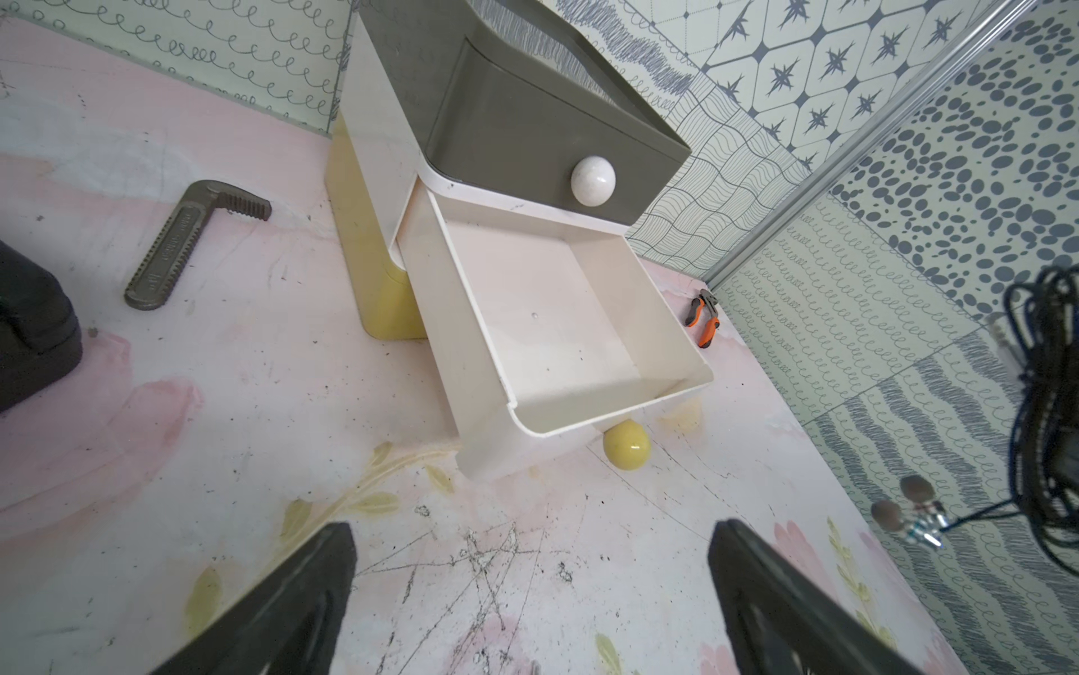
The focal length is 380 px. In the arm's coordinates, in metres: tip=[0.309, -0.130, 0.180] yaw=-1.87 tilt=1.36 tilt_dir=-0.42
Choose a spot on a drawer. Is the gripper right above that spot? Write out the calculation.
Drawer: pixel (563, 345)
Going straight down, the gripper lands at: (375, 668)
Offset right in the image ≈ 0.072 m
Offset up in the image ≈ 0.178 m
Image right, in the arm's axes = (cos(yaw), sin(yaw)) = (cos(-1.87), sin(-1.87)) = (-0.295, -0.956)
Image up, in the arm's axes = (-sin(yaw), cos(yaw)) = (0.956, -0.295)
Move = offset right * image right + offset up * image up = 0.072 * (-0.295, -0.956) + 0.178 * (0.956, -0.295) = (0.149, -0.121) m
Goal = tip + move = (0.309, -0.130) + (0.149, -0.121) = (0.458, -0.251) m
Length of the move = sqrt(0.149^2 + (-0.121)^2) = 0.192 m
Lined up (within 0.02 m)? 0.192 >= 0.02, so no
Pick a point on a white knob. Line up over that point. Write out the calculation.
White knob: pixel (593, 172)
Going straight down, the gripper lands at: (375, 668)
Offset right in the image ≈ 0.026 m
Offset up in the image ≈ 0.200 m
Image right, in the arm's axes = (cos(yaw), sin(yaw)) = (cos(-1.87), sin(-1.87)) = (-0.295, -0.956)
Image up, in the arm's axes = (-sin(yaw), cos(yaw)) = (0.956, -0.295)
Move = offset right * image right + offset up * image up = 0.026 * (-0.295, -0.956) + 0.200 * (0.956, -0.295) = (0.184, -0.084) m
Goal = tip + move = (0.309, -0.130) + (0.184, -0.084) = (0.493, -0.214) m
Length of the move = sqrt(0.184^2 + (-0.084)^2) = 0.202 m
Lined up already (within 0.02 m)? 0.202 >= 0.02, so no
